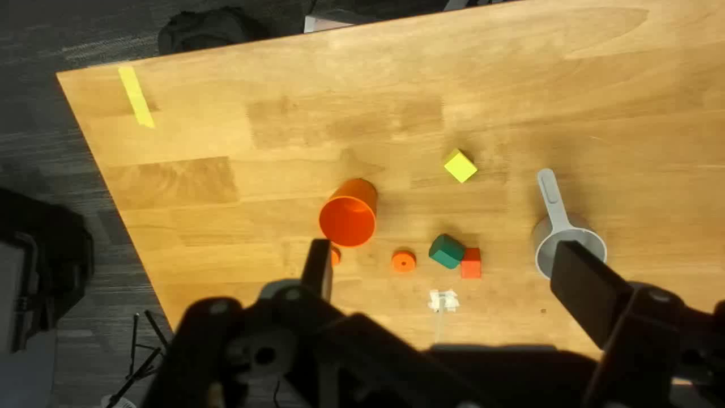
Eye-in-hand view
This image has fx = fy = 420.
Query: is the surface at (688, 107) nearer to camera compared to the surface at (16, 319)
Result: Yes.
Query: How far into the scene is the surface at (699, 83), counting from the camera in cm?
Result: 47.6
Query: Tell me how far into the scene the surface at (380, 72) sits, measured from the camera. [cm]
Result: 52.9
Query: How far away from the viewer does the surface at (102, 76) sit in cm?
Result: 59.6
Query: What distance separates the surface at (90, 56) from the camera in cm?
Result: 140.2
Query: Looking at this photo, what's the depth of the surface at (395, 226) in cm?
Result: 62.7
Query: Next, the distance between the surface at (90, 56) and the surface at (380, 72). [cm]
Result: 132.9
